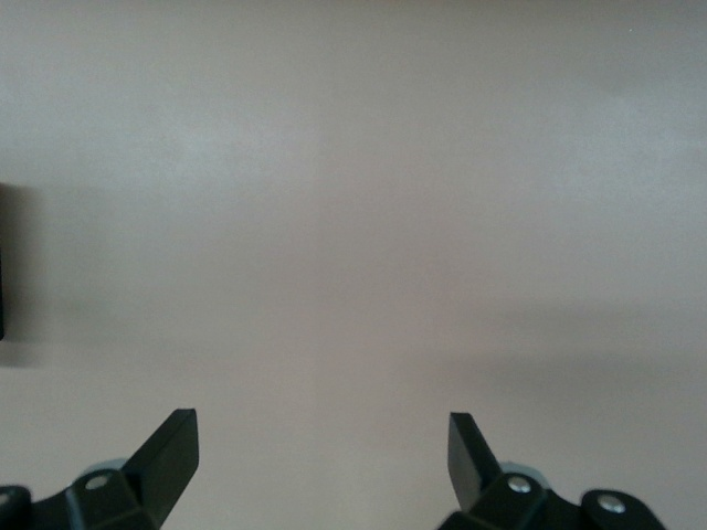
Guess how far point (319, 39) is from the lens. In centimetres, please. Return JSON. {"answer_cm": 51.6}
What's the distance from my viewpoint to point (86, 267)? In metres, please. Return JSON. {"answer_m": 0.571}
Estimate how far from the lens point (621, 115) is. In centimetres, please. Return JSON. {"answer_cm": 50.8}
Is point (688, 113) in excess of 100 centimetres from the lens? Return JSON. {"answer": false}
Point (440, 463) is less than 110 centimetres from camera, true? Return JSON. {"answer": true}
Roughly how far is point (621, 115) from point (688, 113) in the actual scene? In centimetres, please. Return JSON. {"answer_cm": 7.7}
